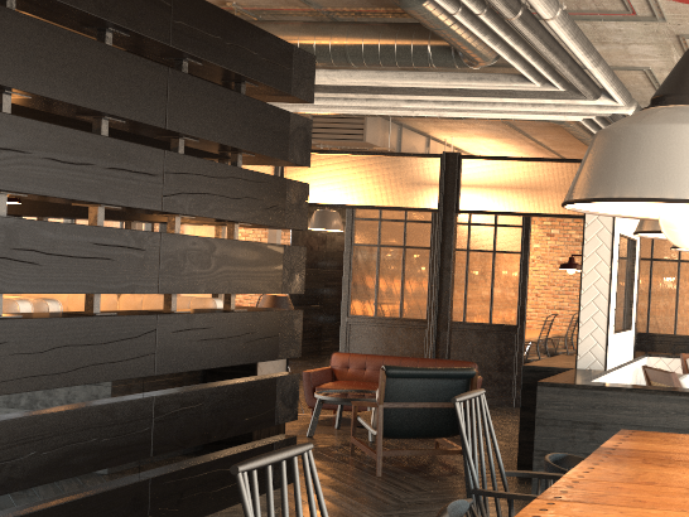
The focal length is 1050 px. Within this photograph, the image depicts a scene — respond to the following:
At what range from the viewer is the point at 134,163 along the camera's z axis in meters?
5.13

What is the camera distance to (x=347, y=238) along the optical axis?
501 inches

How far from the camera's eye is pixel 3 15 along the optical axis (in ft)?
14.4

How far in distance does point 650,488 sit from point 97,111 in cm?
290

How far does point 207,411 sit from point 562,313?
10.4 metres

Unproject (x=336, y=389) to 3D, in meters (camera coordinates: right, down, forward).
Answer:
(-0.05, 1.24, 10.28)

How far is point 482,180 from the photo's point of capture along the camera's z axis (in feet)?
36.1

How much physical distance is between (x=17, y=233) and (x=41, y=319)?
1.19 feet

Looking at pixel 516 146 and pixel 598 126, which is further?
pixel 516 146

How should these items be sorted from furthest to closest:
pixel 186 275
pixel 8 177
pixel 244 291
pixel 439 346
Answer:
pixel 439 346 > pixel 244 291 > pixel 186 275 > pixel 8 177

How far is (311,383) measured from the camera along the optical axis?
34.1ft

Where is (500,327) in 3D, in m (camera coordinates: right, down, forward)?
(1.75, 0.78, 11.94)

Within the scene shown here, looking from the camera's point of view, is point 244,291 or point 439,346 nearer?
point 244,291

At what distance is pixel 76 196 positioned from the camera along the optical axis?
478 centimetres

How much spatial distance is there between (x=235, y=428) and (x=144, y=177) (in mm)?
1555

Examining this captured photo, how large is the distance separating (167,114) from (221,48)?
60cm

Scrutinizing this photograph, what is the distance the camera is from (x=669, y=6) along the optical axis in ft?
19.5

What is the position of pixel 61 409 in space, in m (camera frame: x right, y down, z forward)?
(-1.13, 0.64, 4.80)

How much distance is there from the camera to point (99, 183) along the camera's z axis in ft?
16.1

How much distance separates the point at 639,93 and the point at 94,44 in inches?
205

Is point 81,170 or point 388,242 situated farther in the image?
point 388,242

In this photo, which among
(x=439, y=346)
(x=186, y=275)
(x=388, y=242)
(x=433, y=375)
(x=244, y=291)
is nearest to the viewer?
(x=186, y=275)

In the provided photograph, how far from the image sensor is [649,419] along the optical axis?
6.17 metres
